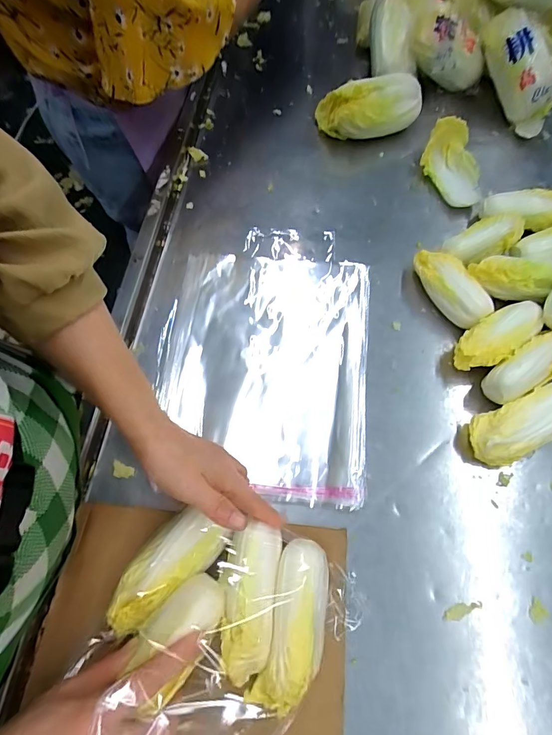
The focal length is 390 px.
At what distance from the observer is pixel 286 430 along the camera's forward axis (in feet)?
1.41

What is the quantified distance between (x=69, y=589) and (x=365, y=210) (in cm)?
57.5

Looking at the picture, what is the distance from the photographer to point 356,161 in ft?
2.07

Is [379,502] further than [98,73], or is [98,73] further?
[98,73]

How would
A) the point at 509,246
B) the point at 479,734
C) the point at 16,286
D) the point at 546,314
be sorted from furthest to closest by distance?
the point at 509,246, the point at 546,314, the point at 479,734, the point at 16,286

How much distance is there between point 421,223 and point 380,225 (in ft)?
0.18

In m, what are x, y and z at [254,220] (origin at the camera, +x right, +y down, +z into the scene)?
(-0.031, -0.211, 0.560)

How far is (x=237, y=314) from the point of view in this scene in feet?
1.63

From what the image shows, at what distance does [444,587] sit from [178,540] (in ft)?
0.83

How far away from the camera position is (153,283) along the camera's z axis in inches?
20.63

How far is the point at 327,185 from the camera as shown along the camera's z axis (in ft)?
1.94

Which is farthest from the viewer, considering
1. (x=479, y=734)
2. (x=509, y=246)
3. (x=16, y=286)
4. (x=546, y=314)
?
(x=509, y=246)

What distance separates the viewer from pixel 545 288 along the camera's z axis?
455 millimetres

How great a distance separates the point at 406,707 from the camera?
338 millimetres

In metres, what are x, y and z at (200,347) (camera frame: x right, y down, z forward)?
(-0.090, -0.024, 0.472)

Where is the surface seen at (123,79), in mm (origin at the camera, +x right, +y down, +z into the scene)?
(-184, -347, 472)

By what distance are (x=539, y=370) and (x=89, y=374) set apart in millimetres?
425

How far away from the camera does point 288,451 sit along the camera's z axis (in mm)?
422

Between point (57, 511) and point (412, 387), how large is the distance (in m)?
0.37

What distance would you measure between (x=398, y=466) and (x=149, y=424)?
0.858 ft

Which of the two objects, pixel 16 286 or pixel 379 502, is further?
pixel 379 502

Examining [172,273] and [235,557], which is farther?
[172,273]

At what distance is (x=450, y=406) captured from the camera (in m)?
0.45
